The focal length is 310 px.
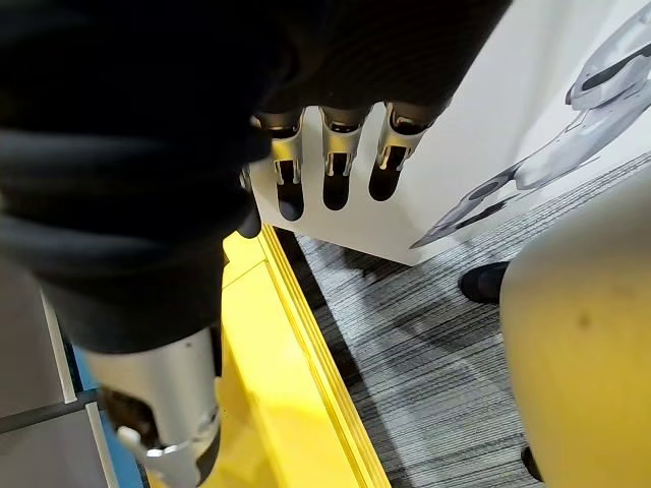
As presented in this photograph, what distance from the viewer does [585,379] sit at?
0.419ft

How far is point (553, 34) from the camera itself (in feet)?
0.419

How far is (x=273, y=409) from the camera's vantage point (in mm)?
452

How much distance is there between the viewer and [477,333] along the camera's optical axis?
1.693 ft

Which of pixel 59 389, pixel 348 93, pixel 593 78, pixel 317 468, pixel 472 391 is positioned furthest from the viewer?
pixel 59 389

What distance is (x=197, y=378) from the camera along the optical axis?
7.5cm

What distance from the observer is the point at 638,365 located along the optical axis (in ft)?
0.356

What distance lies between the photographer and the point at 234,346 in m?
0.488

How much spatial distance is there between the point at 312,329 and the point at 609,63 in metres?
0.423

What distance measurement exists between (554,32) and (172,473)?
0.213m

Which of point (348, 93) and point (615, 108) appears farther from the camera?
point (615, 108)

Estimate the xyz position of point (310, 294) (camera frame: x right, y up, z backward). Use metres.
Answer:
(-0.012, -0.086, -0.670)

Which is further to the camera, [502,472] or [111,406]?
[502,472]

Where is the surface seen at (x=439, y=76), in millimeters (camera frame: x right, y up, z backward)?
(27, 39, -67)

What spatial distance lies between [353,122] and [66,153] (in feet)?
0.281

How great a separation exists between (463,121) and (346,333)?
51.3cm

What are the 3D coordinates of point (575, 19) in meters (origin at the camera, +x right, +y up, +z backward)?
(0.107, 0.097, -0.122)

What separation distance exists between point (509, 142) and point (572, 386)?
0.165 metres

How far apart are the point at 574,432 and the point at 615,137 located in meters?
0.302

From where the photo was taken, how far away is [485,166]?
245 millimetres

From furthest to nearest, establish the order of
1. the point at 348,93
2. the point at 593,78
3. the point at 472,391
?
the point at 472,391
the point at 593,78
the point at 348,93

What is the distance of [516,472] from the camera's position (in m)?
0.490

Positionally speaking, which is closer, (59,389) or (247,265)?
(247,265)
